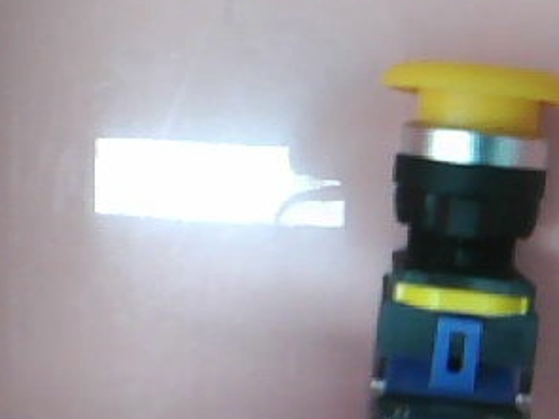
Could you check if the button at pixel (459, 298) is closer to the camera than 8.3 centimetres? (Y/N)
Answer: N
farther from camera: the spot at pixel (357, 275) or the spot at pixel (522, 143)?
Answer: the spot at pixel (357, 275)
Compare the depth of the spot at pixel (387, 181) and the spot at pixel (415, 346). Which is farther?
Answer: the spot at pixel (387, 181)
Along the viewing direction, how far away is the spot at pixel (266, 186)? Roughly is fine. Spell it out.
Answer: twenty centimetres
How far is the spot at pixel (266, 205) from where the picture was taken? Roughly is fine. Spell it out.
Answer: twenty centimetres
